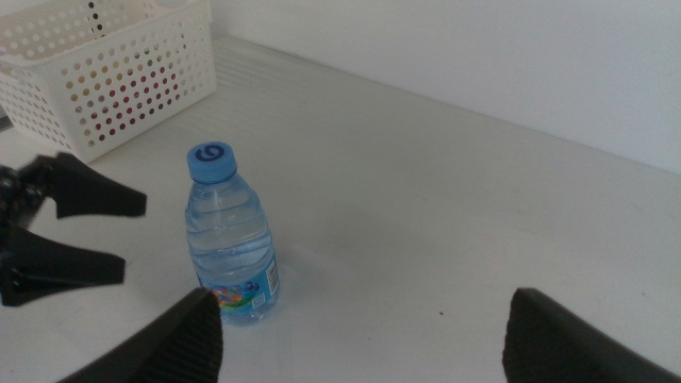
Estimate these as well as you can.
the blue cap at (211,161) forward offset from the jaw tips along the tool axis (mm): 199
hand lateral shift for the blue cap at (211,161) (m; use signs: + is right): -0.091
